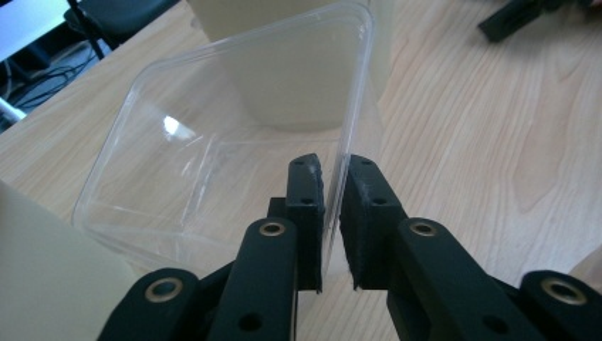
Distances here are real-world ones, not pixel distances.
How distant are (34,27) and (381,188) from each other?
1.950 meters

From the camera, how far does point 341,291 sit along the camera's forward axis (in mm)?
176

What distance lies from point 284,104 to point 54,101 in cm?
30.3

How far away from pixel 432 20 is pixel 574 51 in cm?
12.1

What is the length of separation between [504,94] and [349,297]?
194 millimetres

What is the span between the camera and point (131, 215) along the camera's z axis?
0.780 feet

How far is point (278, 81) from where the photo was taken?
0.216m

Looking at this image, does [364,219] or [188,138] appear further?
[188,138]

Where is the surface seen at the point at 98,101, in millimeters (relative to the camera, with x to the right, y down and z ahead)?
(-224, -77, 339)

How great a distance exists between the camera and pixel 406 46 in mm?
292

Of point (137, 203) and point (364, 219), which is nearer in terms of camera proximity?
point (364, 219)

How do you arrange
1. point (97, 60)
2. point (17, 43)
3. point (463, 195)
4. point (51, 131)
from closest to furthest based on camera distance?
1. point (463, 195)
2. point (51, 131)
3. point (17, 43)
4. point (97, 60)

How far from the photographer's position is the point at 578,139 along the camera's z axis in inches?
7.92

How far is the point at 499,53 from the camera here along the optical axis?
26.3cm

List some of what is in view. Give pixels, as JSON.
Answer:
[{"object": "clear plastic cup", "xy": [213, 142]}]

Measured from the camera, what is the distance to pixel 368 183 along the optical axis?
3.47 inches

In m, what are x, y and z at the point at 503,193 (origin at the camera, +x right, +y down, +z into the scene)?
(0.126, 0.014, 0.190)

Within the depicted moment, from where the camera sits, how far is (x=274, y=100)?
0.765ft
